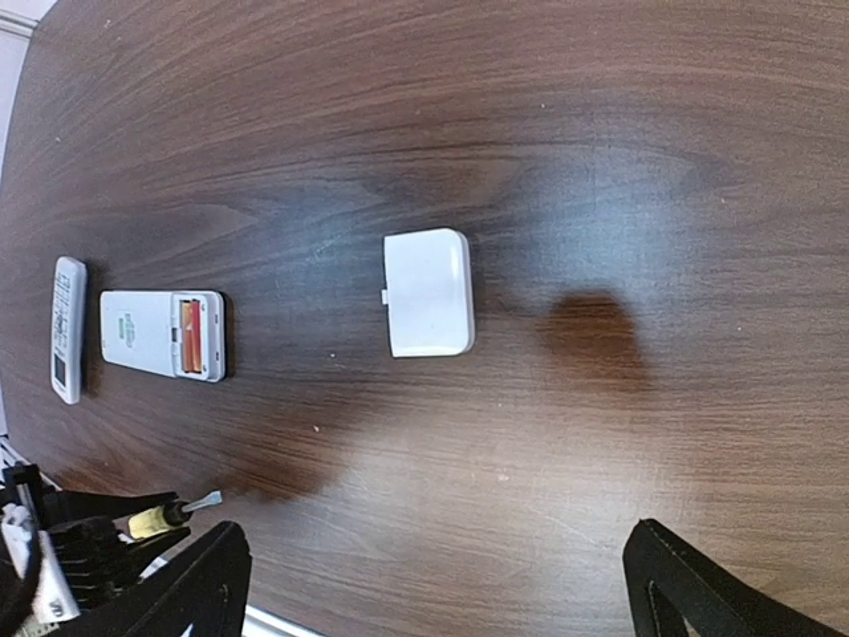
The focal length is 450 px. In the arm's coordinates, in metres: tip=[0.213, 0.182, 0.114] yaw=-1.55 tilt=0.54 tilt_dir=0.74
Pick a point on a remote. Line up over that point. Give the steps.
Remote: pixel (69, 282)
Where the gripper would land: (527, 434)
Offset right in the image ~ -0.368 m
Offset up in the image ~ 0.089 m
Image right, in the arm's axes = (cos(yaw), sin(yaw)) = (cos(-1.55), sin(-1.55)) = (0.021, -1.000)
Image up, in the arm's axes = (-sin(yaw), cos(yaw)) = (1.000, 0.021)
Move = offset right * image right + offset up * image up = -0.368 * (0.021, -1.000) + 0.089 * (1.000, 0.021) = (0.081, 0.370) m
Goal = tip + move = (0.213, 0.182) + (0.081, 0.370) = (0.294, 0.552) m
Distance to move = sqrt(0.081**2 + 0.370**2) = 0.379 m
Lined up before moving (within 0.02 m)? 0.379 >= 0.02, so no
